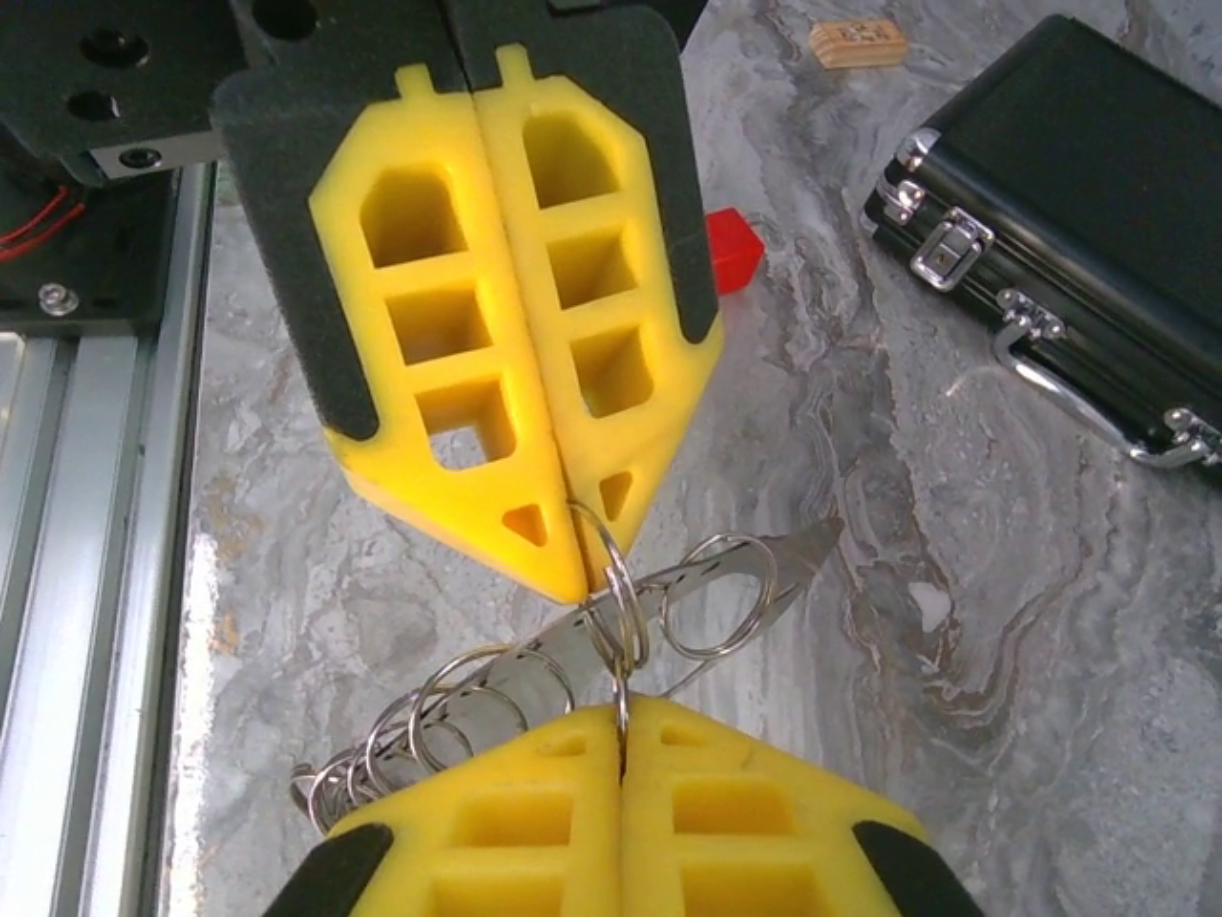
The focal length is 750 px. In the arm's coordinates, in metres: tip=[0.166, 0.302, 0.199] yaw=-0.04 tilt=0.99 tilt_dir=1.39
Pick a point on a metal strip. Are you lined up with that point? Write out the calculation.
Metal strip: at (774, 558)
Going straight down, the gripper lands at: (515, 844)
Gap right in the picture ≈ 0.101 m
Gap up in the picture ≈ 0.103 m
Picture right, in the arm's axes = (cos(yaw), sin(yaw)) = (cos(-0.04), sin(-0.04)) = (0.999, -0.040)
Picture up, in the arm's axes = (-sin(yaw), cos(yaw)) = (0.040, 0.999)
Move = gap right × picture right + gap up × picture up = 0.101 × (0.999, -0.040) + 0.103 × (0.040, 0.999) = (0.105, 0.099) m
Goal = tip + move = (0.166, 0.302) + (0.105, 0.099) = (0.271, 0.401) m
Distance to move = √(0.105² + 0.099²) = 0.144 m
Lined up (within 0.02 m)? 0.144 ≥ 0.02, so no
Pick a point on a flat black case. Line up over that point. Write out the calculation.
Flat black case: at (1070, 211)
Going straight down, the gripper lands at: (515, 844)
Gap right in the picture ≈ 0.245 m
Gap up in the picture ≈ 0.260 m
Picture right, in the arm's axes = (cos(yaw), sin(yaw)) = (cos(-0.04), sin(-0.04)) = (0.999, -0.040)
Picture up, in the arm's axes = (-sin(yaw), cos(yaw)) = (0.040, 0.999)
Move = gap right × picture right + gap up × picture up = 0.245 × (0.999, -0.040) + 0.260 × (0.040, 0.999) = (0.255, 0.250) m
Goal = tip + move = (0.166, 0.302) + (0.255, 0.250) = (0.421, 0.552) m
Distance to move = √(0.255² + 0.250²) = 0.357 m
Lined up already (within 0.02 m)? 0.357 ≥ 0.02, so no
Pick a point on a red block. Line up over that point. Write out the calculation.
Red block: at (732, 245)
Going straight down, the gripper lands at: (515, 844)
Gap right in the picture ≈ 0.088 m
Gap up in the picture ≈ 0.250 m
Picture right, in the arm's axes = (cos(yaw), sin(yaw)) = (cos(-0.04), sin(-0.04)) = (0.999, -0.040)
Picture up, in the arm's axes = (-sin(yaw), cos(yaw)) = (0.040, 0.999)
Move = gap right × picture right + gap up × picture up = 0.088 × (0.999, -0.040) + 0.250 × (0.040, 0.999) = (0.098, 0.246) m
Goal = tip + move = (0.166, 0.302) + (0.098, 0.246) = (0.264, 0.548) m
Distance to move = √(0.098² + 0.246²) = 0.265 m
Lined up already (within 0.02 m)? 0.265 ≥ 0.02, so no
